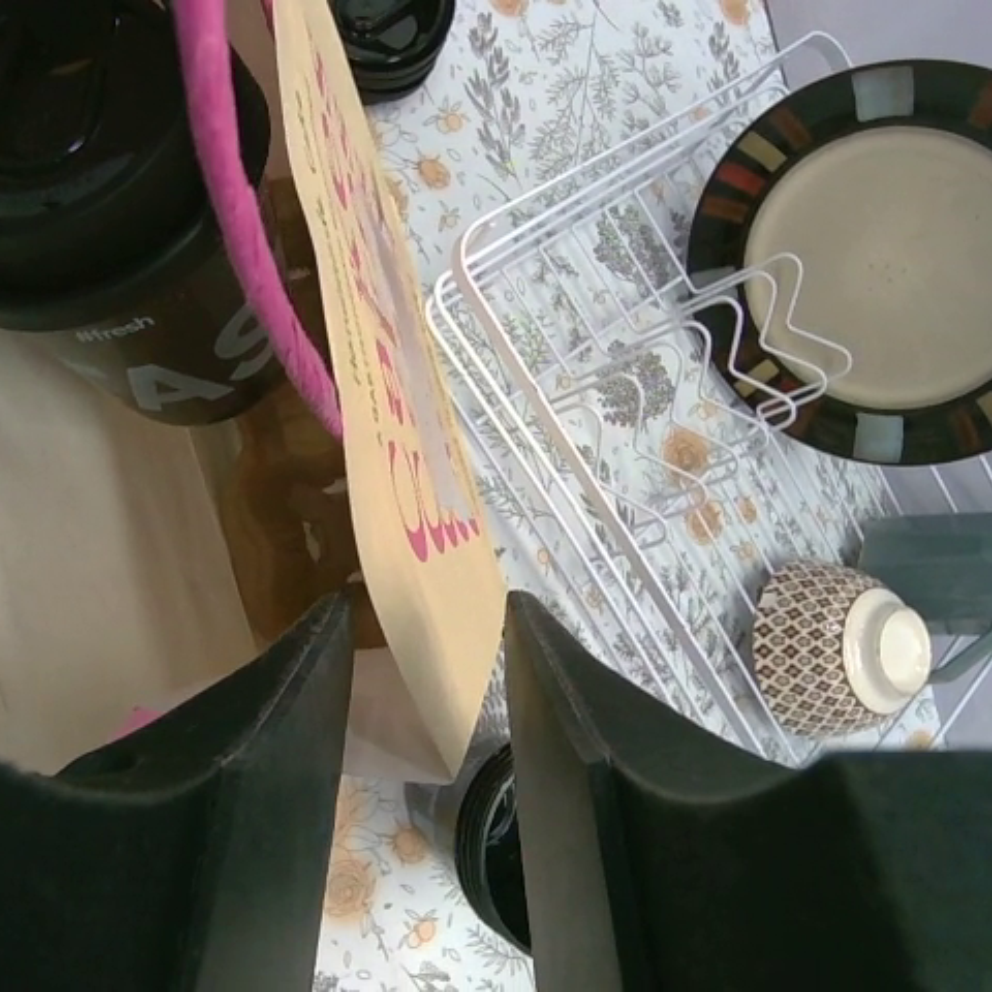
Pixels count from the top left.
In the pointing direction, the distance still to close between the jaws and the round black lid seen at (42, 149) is 8.7 centimeters.
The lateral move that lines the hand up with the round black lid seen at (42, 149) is 8.3 centimeters left.
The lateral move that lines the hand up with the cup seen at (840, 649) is 23.5 centimeters right.
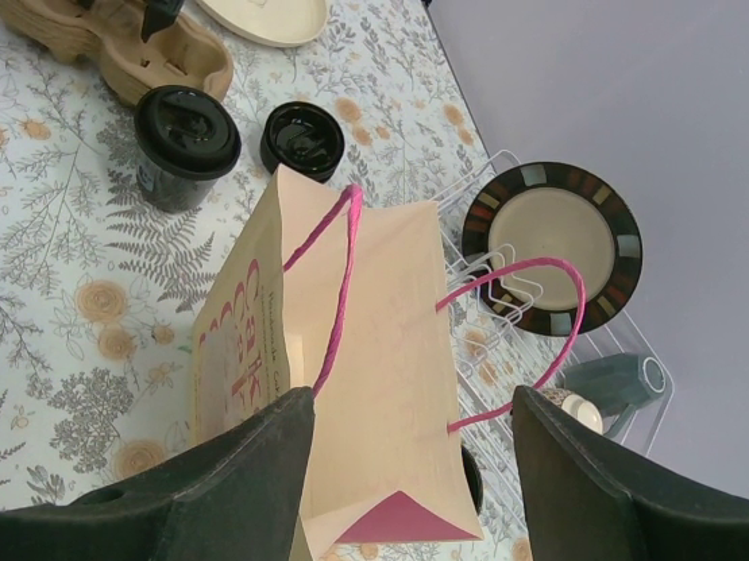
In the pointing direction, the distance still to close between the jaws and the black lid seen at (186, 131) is 33.4 centimeters.
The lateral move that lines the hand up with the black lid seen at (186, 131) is 19.5 centimeters left.
